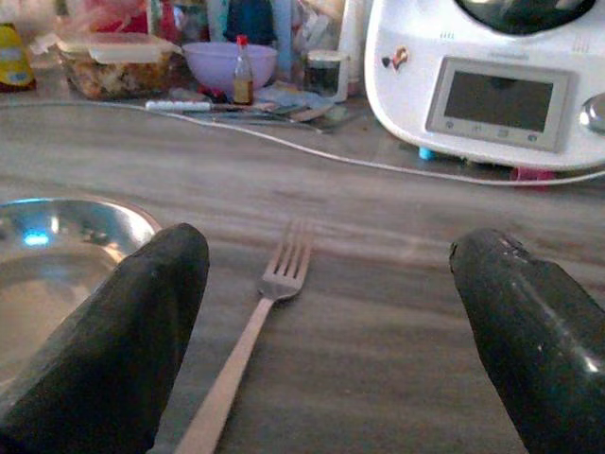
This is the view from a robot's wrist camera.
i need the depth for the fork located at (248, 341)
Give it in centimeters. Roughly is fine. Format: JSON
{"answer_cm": 17}

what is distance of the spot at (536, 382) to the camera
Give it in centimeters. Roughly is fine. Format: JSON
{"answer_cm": 7}

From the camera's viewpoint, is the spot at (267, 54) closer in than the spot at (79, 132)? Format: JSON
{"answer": false}

